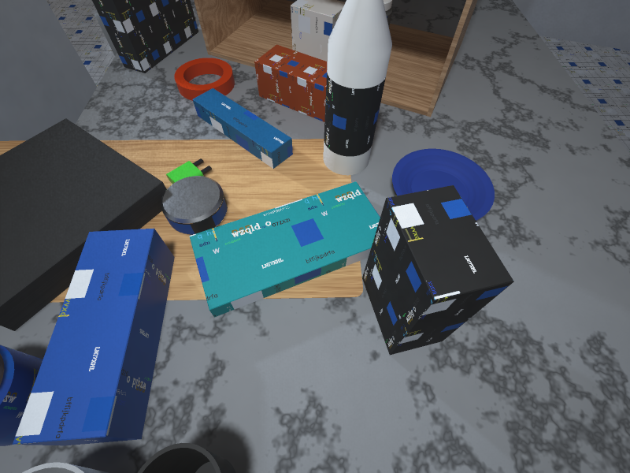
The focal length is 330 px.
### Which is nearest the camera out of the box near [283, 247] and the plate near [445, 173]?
The box

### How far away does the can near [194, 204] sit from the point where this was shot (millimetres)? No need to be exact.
Around 447 millimetres

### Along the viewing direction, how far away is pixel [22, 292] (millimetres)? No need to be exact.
Around 369 millimetres

